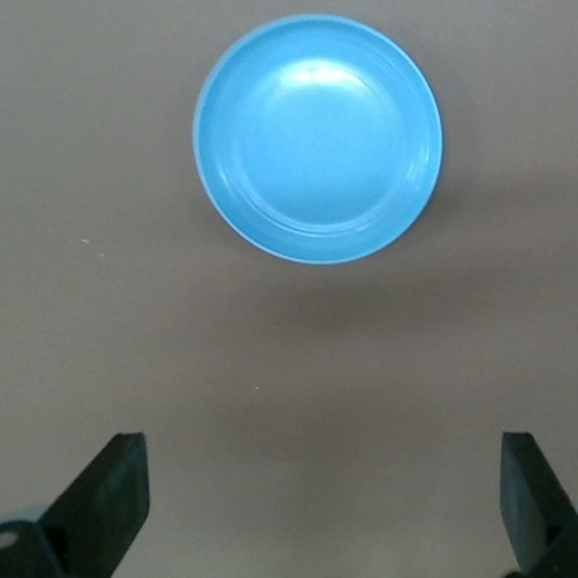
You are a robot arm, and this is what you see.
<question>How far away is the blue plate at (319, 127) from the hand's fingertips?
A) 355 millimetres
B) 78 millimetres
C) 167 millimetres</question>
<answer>A) 355 millimetres</answer>
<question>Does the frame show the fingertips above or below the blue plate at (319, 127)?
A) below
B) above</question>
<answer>A) below</answer>
